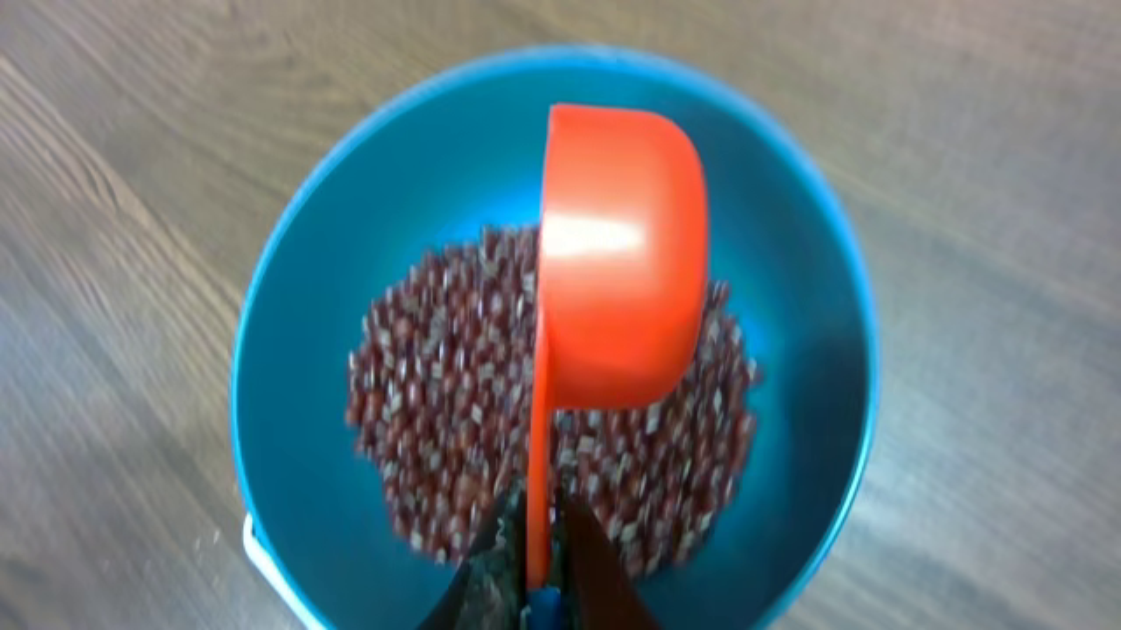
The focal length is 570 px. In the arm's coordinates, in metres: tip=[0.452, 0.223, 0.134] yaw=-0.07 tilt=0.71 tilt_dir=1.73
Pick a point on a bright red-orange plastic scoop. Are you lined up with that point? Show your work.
Bright red-orange plastic scoop: pixel (624, 203)
Where the gripper would land if it went straight down: (609, 495)
Offset right in the picture ≈ 0.013 m
Offset up in the picture ≈ 0.051 m
Picture right, in the arm's axes = (cos(yaw), sin(yaw)) = (cos(-0.07), sin(-0.07)) = (0.998, -0.070)
Picture up, in the arm's axes = (-sin(yaw), cos(yaw)) = (0.070, 0.998)
Move = offset right · picture right + offset up · picture up = 0.013 · (0.998, -0.070) + 0.051 · (0.070, 0.998) = (0.017, 0.050) m
Goal = tip + move = (0.452, 0.223) + (0.017, 0.050) = (0.469, 0.273) m
Distance to move = √(0.017² + 0.050²) = 0.053 m
Lined up (within 0.02 m)? 0.053 ≥ 0.02, so no
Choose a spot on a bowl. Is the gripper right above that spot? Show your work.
Bowl: pixel (430, 174)
Where the gripper would land if it went straight down: (609, 495)
Offset right in the picture ≈ -0.057 m
Offset up in the picture ≈ 0.104 m
Picture right, in the arm's axes = (cos(yaw), sin(yaw)) = (cos(-0.07), sin(-0.07)) = (0.998, -0.070)
Picture up, in the arm's axes = (-sin(yaw), cos(yaw)) = (0.070, 0.998)
Move = offset right · picture right + offset up · picture up = -0.057 · (0.998, -0.070) + 0.104 · (0.070, 0.998) = (-0.050, 0.108) m
Goal = tip + move = (0.452, 0.223) + (-0.050, 0.108) = (0.402, 0.331) m
Distance to move = √((-0.050)² + 0.108²) = 0.119 m
Lined up (within 0.02 m)? 0.119 ≥ 0.02, so no
